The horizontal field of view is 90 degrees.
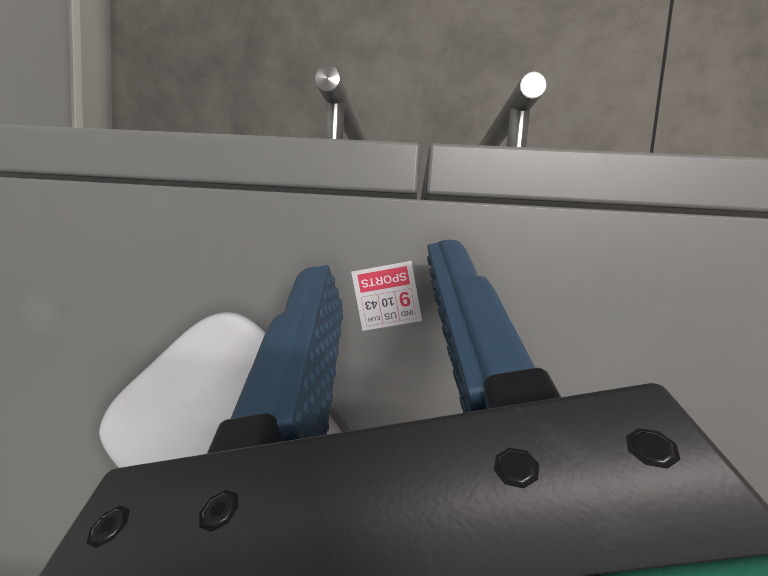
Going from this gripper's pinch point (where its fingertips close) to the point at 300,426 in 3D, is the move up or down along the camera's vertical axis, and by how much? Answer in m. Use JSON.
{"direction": "down", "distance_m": 0.028}

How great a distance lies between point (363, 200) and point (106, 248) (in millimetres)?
99

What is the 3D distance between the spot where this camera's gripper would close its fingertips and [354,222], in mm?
28

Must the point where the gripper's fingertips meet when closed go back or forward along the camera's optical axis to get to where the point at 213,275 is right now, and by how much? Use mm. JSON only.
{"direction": "forward", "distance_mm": 22}

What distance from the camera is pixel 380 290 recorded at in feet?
0.455

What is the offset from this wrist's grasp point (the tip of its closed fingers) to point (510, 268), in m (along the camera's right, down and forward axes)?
(0.045, -0.004, 0.014)

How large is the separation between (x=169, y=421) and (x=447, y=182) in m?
0.135

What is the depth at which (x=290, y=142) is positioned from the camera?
138 mm

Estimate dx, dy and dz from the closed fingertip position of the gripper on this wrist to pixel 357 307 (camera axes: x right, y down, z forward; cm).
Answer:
(-0.9, 1.0, 1.9)

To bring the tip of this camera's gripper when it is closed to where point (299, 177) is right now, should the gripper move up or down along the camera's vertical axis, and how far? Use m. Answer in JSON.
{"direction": "up", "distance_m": 0.037}

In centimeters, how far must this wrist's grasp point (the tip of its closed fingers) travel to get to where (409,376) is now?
4.2

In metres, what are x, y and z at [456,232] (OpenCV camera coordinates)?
(0.025, -0.020, 0.135)

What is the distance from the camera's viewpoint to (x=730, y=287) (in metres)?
0.130

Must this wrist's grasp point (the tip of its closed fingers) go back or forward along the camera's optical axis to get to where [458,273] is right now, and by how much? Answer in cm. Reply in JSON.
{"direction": "back", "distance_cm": 2.6}

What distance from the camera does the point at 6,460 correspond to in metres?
0.158

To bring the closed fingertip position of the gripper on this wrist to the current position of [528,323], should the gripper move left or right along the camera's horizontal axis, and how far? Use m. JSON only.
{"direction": "right", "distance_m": 0.052}

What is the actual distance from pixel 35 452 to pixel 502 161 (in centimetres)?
21.6

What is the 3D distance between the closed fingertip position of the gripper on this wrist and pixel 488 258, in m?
0.040

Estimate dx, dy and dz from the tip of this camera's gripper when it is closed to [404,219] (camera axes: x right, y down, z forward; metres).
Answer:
(0.008, -0.021, 0.014)

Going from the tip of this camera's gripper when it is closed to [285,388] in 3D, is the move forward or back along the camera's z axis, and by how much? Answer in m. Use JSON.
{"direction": "back", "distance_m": 0.047}
